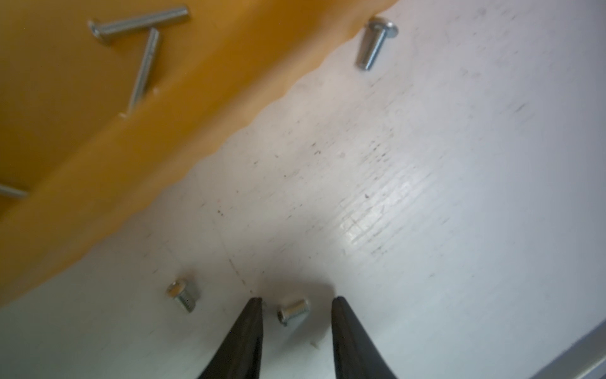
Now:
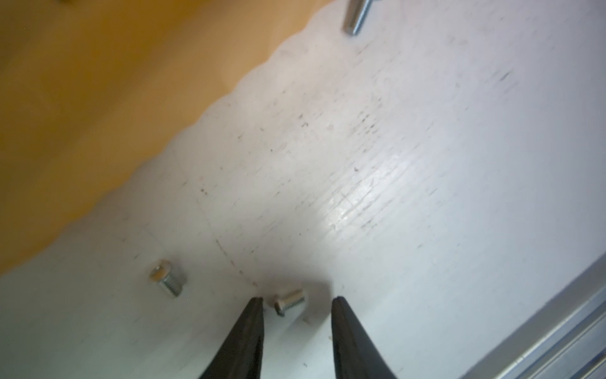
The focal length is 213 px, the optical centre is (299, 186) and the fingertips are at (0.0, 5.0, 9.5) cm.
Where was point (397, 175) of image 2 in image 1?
[408, 203]
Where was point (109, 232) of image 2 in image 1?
[133, 248]
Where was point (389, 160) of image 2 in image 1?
[401, 188]
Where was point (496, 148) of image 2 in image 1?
[510, 178]
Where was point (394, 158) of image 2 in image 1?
[405, 186]
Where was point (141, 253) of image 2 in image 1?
[160, 268]
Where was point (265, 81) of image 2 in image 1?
[282, 111]
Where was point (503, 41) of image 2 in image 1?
[517, 73]
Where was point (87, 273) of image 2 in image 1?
[111, 285]
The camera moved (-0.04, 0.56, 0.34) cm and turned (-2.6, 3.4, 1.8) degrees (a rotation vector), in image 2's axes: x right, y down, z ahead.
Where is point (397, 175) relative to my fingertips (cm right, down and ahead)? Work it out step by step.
In image 1: (408, 203)
Lens distortion: small, but non-square pixels can throw off triangulation
Depth by eye ≈ 9.2 cm
Right of the camera = (x − centre x) × depth / focal length = (397 − 299) × 9.2 / 213 = 4.2 cm
Down from the camera = (y − centre y) × depth / focal length = (175 − 186) × 9.2 / 213 = -0.5 cm
From the fingertips = (right, down, depth) − fingertips = (4.2, -0.5, 9.2) − (0.0, 5.0, 9.5) = (4.2, -5.5, -0.3) cm
Between the fingers? no
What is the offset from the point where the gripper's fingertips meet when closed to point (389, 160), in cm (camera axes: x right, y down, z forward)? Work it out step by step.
In image 1: (401, 188)
Lens distortion: small, but non-square pixels can throw off triangulation
Depth by eye ≈ 9.1 cm
Right of the camera = (x − centre x) × depth / focal length = (389 − 299) × 9.1 / 213 = 3.8 cm
Down from the camera = (y − centre y) × depth / focal length = (160 − 186) × 9.1 / 213 = -1.1 cm
From the fingertips = (right, down, depth) − fingertips = (3.8, -1.1, 9.1) − (0.0, 5.0, 9.5) = (3.8, -6.1, -0.4) cm
Between the fingers? no
